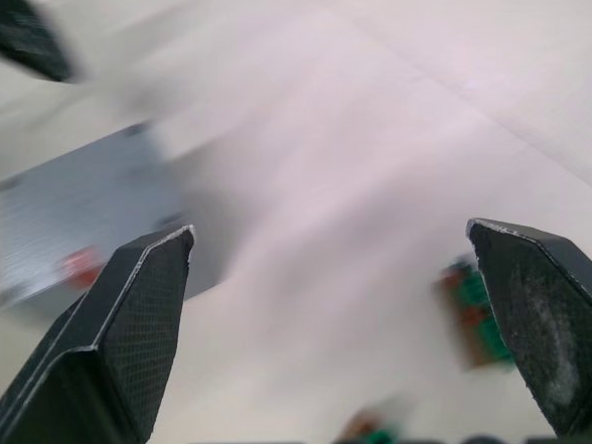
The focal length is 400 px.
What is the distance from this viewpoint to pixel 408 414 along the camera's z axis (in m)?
0.154

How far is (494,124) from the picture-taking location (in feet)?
0.755

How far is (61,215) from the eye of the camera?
6.43 inches

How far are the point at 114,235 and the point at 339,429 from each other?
11.8 centimetres

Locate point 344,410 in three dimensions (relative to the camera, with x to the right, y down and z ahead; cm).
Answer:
(2.0, 7.6, 15.9)

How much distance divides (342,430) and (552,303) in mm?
114

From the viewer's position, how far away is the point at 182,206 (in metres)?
0.160

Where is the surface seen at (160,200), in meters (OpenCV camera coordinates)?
(-0.055, -0.009, 0.163)

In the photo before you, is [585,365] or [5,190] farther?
[5,190]

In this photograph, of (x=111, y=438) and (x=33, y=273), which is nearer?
(x=111, y=438)

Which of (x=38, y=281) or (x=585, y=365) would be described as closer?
(x=585, y=365)

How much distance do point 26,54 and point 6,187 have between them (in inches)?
2.44

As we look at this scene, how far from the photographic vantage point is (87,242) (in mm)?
155

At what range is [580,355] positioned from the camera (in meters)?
0.062

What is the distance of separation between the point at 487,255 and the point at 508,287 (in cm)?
1.1

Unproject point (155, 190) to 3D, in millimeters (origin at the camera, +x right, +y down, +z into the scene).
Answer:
(-59, -13, 167)

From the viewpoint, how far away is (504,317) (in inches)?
3.37

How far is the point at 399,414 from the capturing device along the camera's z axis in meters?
0.155

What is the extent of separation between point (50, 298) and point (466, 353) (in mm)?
165

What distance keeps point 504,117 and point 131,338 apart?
240 mm

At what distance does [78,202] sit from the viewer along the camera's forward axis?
167 mm
